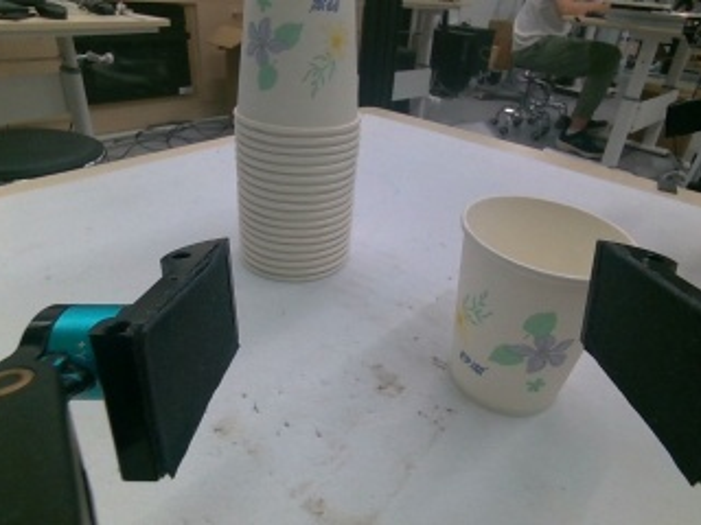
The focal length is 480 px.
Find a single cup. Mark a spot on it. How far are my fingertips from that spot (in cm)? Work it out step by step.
Where the fingertips would meet: at (408, 293), depth: about 11.4 cm
Single cup: at (529, 305), depth: about 17.9 cm
Forward = object depth - fingertip depth = 17.9 - 11.4 = 6.5 cm
Right of the fingertips: about 5.1 cm
Down from the fingertips: about 0.9 cm
Total distance = sqrt(forward^2 + right^2 + down^2) = sqrt(6.5^2 + 5.1^2 + 0.9^2) = 8.3 cm
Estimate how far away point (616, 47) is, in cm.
268.3
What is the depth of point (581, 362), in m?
0.251
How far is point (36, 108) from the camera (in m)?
1.625
